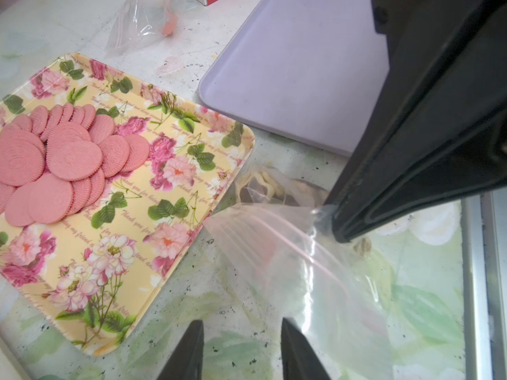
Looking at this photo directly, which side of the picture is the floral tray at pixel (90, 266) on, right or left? left
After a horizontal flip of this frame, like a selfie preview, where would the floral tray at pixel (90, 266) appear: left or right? right
